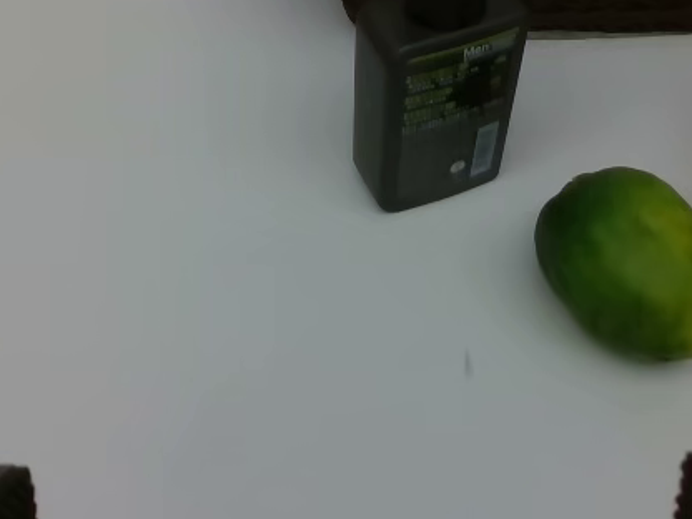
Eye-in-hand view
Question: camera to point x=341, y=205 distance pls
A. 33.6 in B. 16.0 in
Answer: B

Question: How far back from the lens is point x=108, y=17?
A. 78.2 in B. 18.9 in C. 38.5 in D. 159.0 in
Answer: B

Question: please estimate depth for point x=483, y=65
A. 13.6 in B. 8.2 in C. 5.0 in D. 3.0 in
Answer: A

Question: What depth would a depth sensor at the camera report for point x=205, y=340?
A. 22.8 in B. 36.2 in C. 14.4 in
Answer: C

